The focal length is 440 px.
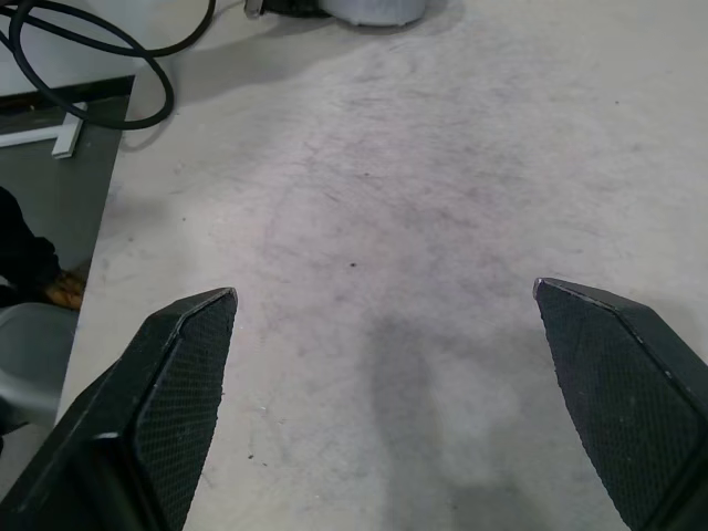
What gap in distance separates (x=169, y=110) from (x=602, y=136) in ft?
0.89

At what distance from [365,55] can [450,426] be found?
0.26m

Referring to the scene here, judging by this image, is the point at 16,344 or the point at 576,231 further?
the point at 16,344

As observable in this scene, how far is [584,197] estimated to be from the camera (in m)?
0.22

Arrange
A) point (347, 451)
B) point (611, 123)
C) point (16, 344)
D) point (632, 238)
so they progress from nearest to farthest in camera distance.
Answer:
point (347, 451), point (632, 238), point (611, 123), point (16, 344)

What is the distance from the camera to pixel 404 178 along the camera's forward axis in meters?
0.24

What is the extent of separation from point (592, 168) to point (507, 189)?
1.92 inches

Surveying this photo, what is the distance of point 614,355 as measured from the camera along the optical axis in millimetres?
73

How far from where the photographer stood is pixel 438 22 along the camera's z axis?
0.33 meters

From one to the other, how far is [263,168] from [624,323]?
0.22m

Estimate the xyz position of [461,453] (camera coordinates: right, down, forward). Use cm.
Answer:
(4.0, 6.8, 15.6)

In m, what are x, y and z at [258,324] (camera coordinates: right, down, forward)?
(-0.041, 0.027, 0.196)

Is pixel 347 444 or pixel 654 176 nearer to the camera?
pixel 347 444

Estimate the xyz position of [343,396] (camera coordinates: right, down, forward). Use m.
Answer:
(-0.003, 0.052, 0.172)

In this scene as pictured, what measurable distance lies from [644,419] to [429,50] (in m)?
0.30

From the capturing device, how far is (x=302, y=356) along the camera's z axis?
18.4 cm

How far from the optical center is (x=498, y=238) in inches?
8.23

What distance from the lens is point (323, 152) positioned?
257mm

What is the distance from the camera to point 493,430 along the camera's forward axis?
158 mm

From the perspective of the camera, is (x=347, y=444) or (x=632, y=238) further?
(x=632, y=238)

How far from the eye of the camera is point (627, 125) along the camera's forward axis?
0.25 meters

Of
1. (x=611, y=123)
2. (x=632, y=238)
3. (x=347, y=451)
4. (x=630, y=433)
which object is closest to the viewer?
(x=630, y=433)

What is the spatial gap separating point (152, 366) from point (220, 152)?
223 millimetres
